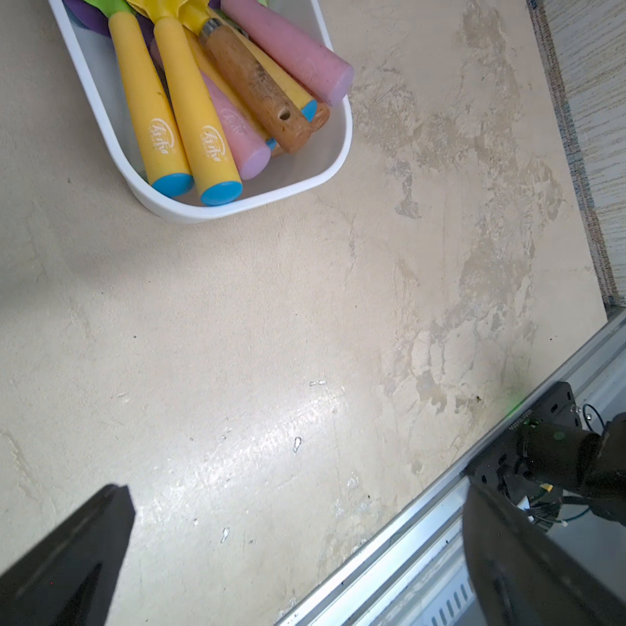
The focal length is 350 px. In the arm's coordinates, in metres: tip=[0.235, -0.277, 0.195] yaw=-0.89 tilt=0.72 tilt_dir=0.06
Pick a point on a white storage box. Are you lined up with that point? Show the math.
White storage box: pixel (317, 172)
Going straight down, the gripper lands at: (187, 402)
Offset right in the image: about 0.074 m
Offset up in the image: about 0.151 m
Image right, in the arm's axes = (cos(yaw), sin(yaw)) = (cos(-0.89), sin(-0.89)) = (0.629, -0.777)
Image up, in the arm's axes = (-sin(yaw), cos(yaw)) = (0.777, 0.629)
Move = offset right * image right + offset up * image up = 0.074 * (0.629, -0.777) + 0.151 * (0.777, 0.629) = (0.164, 0.037) m
Target = tip + move = (0.235, -0.277) + (0.164, 0.037) = (0.399, -0.240) m
Distance to move = sqrt(0.164^2 + 0.037^2) = 0.168 m
Lined up (within 0.02 m)? 0.168 >= 0.02, so no
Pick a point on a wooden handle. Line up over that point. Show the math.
Wooden handle: pixel (279, 116)
Going straight down, the gripper lands at: (187, 402)
Offset right in the image: about 0.037 m
Offset up in the image: about 0.168 m
Image right, in the arm's axes = (cos(yaw), sin(yaw)) = (cos(-0.89), sin(-0.89)) = (0.629, -0.777)
Image up, in the arm's axes = (-sin(yaw), cos(yaw)) = (0.777, 0.629)
Move = offset right * image right + offset up * image up = 0.037 * (0.629, -0.777) + 0.168 * (0.777, 0.629) = (0.154, 0.077) m
Target = tip + move = (0.235, -0.277) + (0.154, 0.077) = (0.389, -0.200) m
Distance to move = sqrt(0.154^2 + 0.077^2) = 0.172 m
Already lined up (within 0.02 m)? 0.172 >= 0.02, so no
